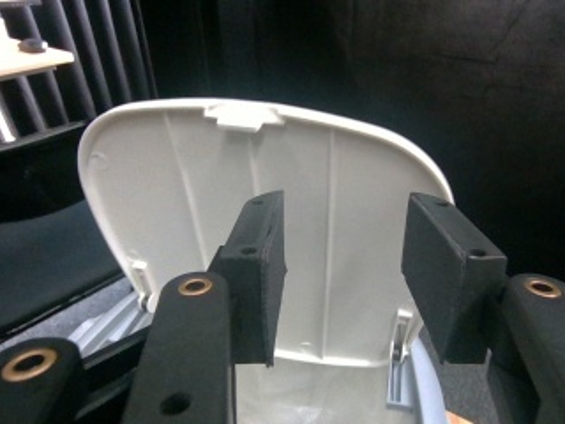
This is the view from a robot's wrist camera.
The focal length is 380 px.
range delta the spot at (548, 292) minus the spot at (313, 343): -151 millimetres
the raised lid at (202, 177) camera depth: 168 millimetres
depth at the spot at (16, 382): 54 millimetres
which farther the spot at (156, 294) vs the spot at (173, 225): the spot at (156, 294)
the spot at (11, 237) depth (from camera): 941 millimetres
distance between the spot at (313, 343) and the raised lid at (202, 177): 115 millimetres
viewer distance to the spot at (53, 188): 709 millimetres
